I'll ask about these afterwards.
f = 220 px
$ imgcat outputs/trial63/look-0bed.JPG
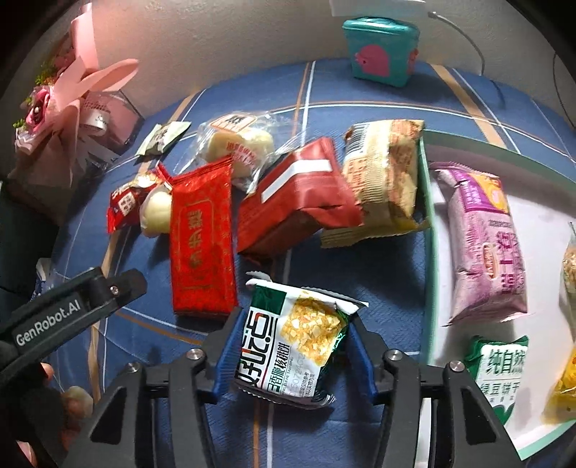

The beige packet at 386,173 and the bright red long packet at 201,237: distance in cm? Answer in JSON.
{"value_cm": 12.1}
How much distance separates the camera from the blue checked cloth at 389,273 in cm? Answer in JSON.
{"value_cm": 12.8}
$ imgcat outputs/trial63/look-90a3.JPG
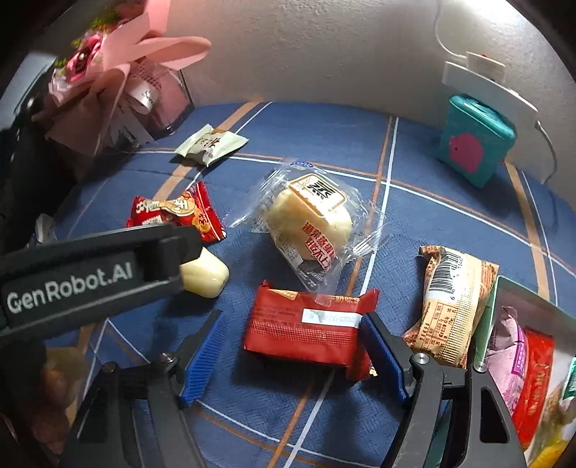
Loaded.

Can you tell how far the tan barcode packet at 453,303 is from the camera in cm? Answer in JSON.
{"value_cm": 9.6}
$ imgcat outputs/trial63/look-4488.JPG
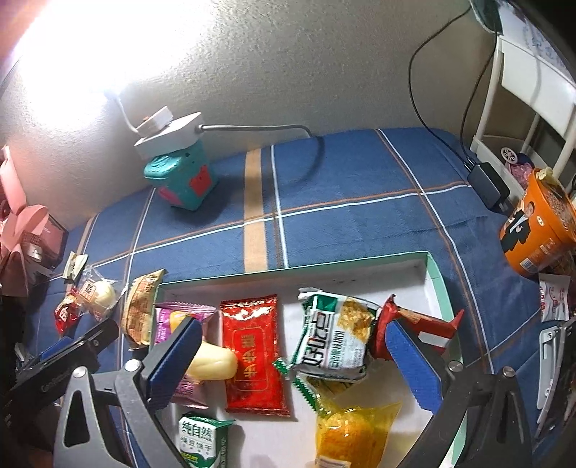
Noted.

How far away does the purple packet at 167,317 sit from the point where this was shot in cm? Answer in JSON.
{"value_cm": 18.7}
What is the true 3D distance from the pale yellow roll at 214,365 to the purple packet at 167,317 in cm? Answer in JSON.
{"value_cm": 7.0}
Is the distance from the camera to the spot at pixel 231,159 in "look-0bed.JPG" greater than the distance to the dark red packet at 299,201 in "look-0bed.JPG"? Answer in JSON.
{"value": true}
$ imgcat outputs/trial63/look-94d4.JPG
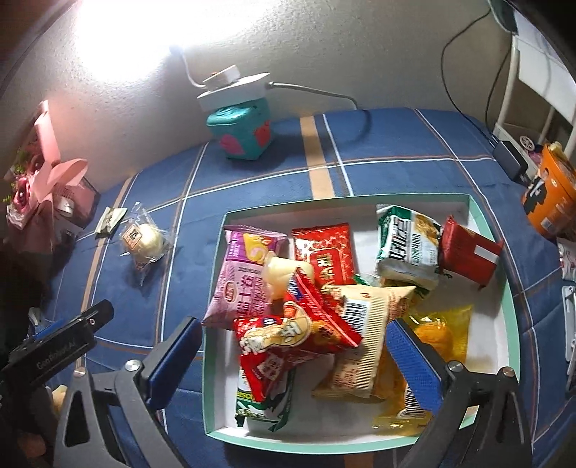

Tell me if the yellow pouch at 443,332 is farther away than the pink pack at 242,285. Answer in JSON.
{"value": false}
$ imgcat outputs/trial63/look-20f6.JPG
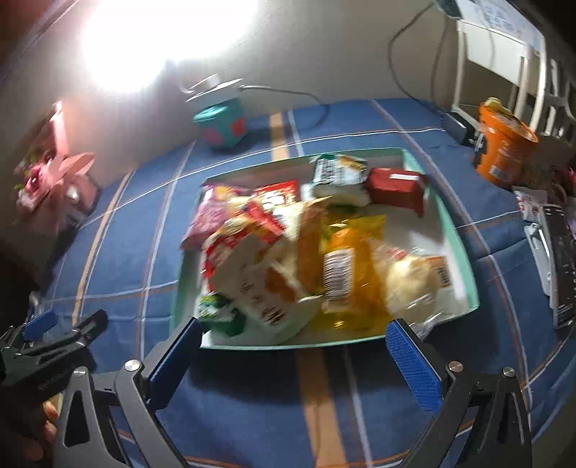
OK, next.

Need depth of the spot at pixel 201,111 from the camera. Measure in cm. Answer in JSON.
{"value_cm": 34.9}
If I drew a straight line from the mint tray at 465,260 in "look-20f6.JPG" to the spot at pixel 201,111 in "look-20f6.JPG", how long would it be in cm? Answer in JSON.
{"value_cm": 49.0}
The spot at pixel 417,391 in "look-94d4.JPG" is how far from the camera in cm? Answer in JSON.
{"value_cm": 6.7}
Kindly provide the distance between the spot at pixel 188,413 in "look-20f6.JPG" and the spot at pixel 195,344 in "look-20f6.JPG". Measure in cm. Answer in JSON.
{"value_cm": 17.1}
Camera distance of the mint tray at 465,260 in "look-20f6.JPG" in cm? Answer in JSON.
{"value_cm": 17.1}
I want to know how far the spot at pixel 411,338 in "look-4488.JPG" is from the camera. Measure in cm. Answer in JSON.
{"value_cm": 8.3}
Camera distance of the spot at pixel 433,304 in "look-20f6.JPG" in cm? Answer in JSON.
{"value_cm": 14.5}
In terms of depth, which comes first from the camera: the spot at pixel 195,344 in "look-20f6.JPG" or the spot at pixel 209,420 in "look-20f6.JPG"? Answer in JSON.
{"value": "spot at pixel 195,344 in \"look-20f6.JPG\""}
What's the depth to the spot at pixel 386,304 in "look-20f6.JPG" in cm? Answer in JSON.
{"value_cm": 16.0}
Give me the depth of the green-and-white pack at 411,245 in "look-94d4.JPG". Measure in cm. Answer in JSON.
{"value_cm": 16.0}
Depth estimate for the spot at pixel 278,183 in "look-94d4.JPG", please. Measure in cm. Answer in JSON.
{"value_cm": 29.0}
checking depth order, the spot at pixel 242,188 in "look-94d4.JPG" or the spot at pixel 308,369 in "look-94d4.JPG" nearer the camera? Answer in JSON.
{"value": "spot at pixel 308,369 in \"look-94d4.JPG\""}
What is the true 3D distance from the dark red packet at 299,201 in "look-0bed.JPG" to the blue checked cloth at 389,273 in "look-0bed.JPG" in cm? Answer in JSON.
{"value_cm": 7.2}
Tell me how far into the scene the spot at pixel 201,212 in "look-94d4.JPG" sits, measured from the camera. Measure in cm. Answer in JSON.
{"value_cm": 29.6}
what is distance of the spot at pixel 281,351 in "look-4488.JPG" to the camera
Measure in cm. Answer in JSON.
{"value_cm": 19.5}
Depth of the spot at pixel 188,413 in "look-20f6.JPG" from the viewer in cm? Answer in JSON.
{"value_cm": 17.8}
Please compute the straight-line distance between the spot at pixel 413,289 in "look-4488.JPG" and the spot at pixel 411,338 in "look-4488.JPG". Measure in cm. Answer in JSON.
{"value_cm": 14.1}
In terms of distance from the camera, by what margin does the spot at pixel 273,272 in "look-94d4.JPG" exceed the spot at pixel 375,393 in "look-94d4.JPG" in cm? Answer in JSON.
{"value_cm": 5.6}
